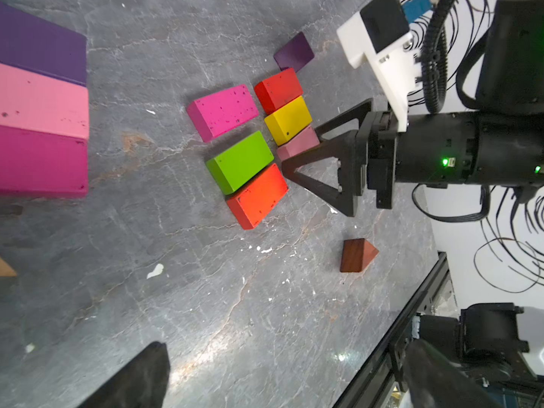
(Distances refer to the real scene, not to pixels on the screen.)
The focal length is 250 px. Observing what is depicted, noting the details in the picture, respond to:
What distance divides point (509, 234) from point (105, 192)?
2.472 feet

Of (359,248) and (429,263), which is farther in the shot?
(429,263)

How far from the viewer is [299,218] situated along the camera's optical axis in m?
0.28

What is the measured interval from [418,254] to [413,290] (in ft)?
0.25

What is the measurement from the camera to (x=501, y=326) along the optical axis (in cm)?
32.3

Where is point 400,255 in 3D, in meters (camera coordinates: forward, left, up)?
(0.446, -0.233, -0.088)

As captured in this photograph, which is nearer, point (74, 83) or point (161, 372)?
point (161, 372)

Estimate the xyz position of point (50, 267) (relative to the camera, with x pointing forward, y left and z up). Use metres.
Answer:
(0.138, 0.115, -0.031)

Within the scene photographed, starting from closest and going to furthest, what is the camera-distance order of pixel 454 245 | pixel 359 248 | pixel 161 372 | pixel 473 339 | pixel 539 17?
1. pixel 161 372
2. pixel 539 17
3. pixel 359 248
4. pixel 473 339
5. pixel 454 245

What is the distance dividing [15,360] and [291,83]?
28.6 cm

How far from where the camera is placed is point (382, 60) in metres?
0.18

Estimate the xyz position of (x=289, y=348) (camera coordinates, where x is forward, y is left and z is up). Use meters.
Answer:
(0.238, -0.018, -0.128)

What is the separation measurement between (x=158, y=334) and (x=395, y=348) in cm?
33.7

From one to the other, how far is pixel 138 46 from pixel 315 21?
0.921 feet

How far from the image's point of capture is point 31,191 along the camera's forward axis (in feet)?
0.42

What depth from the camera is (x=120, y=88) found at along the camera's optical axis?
17.6 centimetres

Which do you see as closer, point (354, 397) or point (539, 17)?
point (539, 17)

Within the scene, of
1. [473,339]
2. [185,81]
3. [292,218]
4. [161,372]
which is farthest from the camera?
[473,339]

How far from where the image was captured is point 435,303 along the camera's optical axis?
0.52m

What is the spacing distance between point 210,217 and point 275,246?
0.239 feet

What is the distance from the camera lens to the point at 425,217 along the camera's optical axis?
0.58 meters

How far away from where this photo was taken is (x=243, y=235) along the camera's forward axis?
0.22 m

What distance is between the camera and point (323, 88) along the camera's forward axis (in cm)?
35.6
